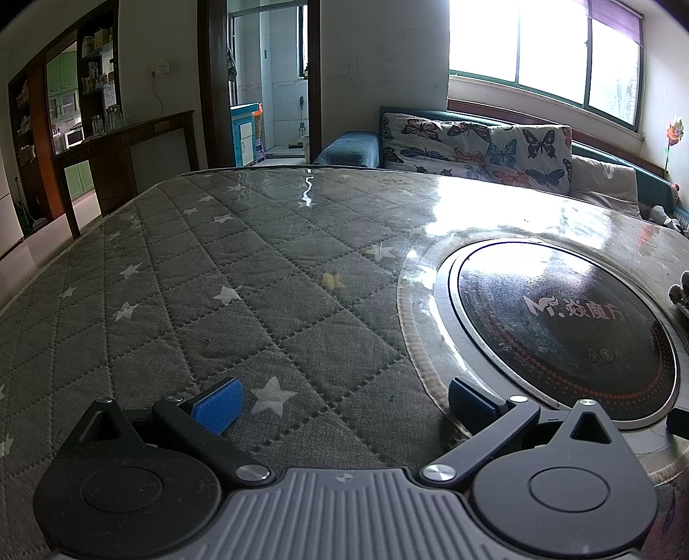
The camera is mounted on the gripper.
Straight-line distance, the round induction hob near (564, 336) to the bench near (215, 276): 27 centimetres.
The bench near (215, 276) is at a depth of 24 centimetres.
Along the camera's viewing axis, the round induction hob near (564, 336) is 19 centimetres out.
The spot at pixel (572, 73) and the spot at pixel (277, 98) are 325 centimetres apart.
